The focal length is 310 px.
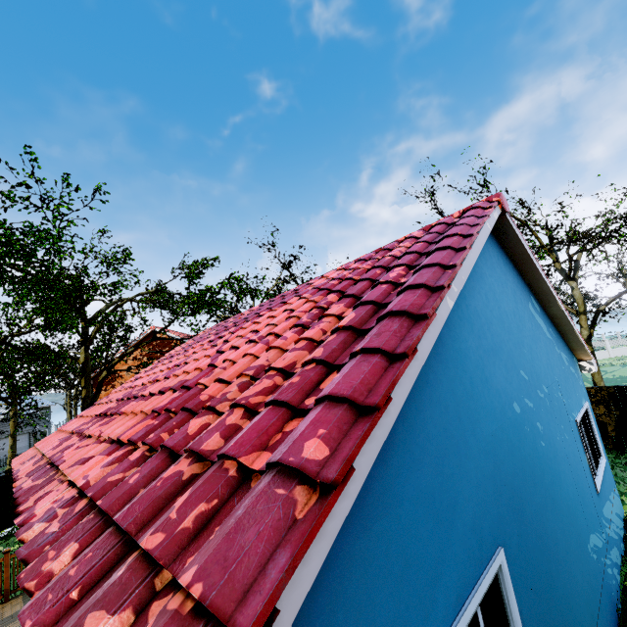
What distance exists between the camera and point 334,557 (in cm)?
164

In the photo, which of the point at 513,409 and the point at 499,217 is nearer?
the point at 513,409

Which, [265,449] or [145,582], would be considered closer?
[145,582]

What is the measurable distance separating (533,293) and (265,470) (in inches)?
277

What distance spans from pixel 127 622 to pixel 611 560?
816cm

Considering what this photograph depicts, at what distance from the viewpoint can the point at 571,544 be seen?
14.2 ft

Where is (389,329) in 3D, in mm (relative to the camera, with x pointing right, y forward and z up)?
(560, 2312, -119)

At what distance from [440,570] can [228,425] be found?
1833 millimetres

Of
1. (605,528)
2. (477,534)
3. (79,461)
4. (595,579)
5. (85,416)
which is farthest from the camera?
(85,416)

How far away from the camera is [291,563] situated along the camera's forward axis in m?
1.15

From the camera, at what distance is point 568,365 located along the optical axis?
24.0ft

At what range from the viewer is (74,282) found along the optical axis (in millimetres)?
14898

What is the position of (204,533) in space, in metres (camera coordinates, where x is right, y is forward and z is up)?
(-0.53, 1.53, -1.07)

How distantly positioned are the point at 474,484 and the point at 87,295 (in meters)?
17.6

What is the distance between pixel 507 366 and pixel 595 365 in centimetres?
612

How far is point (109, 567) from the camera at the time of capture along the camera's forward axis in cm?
171

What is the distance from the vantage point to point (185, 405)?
11.2 ft

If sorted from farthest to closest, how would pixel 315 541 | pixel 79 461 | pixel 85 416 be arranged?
pixel 85 416, pixel 79 461, pixel 315 541

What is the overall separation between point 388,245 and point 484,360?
3078mm

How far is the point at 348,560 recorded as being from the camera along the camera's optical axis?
170 centimetres

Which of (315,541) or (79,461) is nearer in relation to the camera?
(315,541)

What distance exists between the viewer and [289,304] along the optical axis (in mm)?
6113

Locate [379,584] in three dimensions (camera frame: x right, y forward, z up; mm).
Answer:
(382, 1812, -1565)
